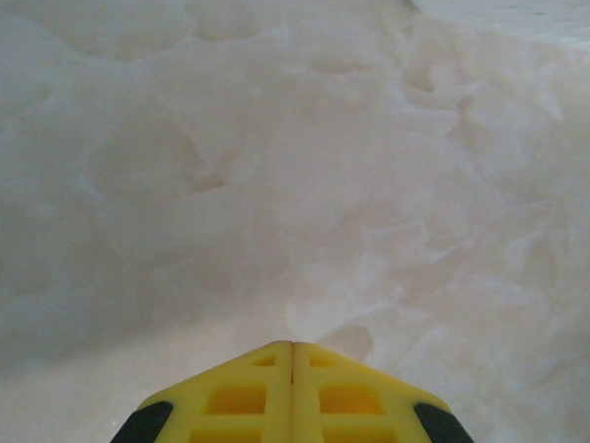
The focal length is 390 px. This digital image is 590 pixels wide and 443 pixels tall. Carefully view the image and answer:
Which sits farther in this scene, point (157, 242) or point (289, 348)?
point (157, 242)

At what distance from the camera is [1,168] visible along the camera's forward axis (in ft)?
0.327

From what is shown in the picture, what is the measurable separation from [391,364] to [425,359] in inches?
0.62

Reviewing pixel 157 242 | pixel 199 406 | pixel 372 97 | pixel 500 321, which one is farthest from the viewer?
pixel 500 321

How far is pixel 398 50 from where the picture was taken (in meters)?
0.138

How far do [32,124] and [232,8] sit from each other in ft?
0.218

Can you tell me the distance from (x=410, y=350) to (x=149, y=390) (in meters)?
0.094

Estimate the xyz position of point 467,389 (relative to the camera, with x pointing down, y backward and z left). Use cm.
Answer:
(6.9, -16.0, -7.1)

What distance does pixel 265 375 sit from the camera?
0.074 meters

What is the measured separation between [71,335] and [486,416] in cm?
16.3

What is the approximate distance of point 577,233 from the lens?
177mm

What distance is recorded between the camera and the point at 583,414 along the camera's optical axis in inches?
7.33

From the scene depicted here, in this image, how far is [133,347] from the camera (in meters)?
0.114

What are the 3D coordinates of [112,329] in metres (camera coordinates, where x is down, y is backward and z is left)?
(0.031, -0.112, 0.053)

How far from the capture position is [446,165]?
149 millimetres

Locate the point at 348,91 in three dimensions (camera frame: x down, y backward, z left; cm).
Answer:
(-4.5, -13.3, -1.8)

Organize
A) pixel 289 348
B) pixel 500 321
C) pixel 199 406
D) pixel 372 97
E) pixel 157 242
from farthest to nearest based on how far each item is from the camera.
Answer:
pixel 500 321
pixel 372 97
pixel 157 242
pixel 289 348
pixel 199 406

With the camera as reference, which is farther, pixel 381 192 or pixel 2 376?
pixel 381 192

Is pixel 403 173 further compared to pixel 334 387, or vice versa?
pixel 403 173

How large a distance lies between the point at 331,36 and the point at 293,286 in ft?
0.278

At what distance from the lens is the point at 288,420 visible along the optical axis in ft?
0.197

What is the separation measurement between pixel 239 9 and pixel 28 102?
0.215 feet

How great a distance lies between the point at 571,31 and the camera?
5.17 inches
